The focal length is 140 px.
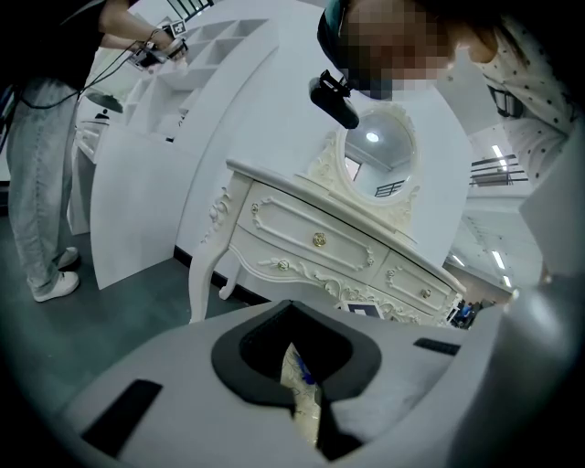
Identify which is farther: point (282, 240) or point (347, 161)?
point (347, 161)

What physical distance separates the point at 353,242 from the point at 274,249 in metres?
0.191

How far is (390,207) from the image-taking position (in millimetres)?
667

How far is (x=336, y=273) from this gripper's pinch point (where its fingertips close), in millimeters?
264

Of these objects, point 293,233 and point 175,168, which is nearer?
point 293,233

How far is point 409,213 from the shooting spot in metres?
0.661

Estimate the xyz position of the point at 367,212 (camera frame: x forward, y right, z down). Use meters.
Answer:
(0.577, 0.347, -0.102)

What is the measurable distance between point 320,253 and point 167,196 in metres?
0.872

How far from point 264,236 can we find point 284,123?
725 mm

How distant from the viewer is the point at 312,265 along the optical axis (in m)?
0.336

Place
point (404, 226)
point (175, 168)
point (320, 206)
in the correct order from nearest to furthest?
point (320, 206) < point (175, 168) < point (404, 226)

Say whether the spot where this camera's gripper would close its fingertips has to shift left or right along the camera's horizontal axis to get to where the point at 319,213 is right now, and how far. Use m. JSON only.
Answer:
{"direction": "right", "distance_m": 0.054}

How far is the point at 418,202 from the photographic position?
65.2cm

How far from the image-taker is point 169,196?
63.2 centimetres

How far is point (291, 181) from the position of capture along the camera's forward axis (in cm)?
28.2

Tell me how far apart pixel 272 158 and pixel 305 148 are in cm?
18.8

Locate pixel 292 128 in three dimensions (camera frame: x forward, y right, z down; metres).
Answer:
(0.662, 0.003, -0.598)

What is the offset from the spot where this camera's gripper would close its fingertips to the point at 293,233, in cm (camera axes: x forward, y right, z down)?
(19.7, -0.3, -5.6)

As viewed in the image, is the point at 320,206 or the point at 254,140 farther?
the point at 254,140

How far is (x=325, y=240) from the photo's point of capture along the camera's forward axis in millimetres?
300

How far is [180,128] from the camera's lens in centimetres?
47.5

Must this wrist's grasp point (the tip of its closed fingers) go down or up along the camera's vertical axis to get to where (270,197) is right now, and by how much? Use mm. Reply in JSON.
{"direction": "up", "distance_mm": 134}

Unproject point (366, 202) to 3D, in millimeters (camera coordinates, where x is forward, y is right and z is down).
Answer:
(669, 399, -172)

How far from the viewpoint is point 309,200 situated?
0.952 feet

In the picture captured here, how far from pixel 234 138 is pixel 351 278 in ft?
3.037

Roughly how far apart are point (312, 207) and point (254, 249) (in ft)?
0.556

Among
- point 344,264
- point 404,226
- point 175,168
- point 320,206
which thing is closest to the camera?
point 320,206
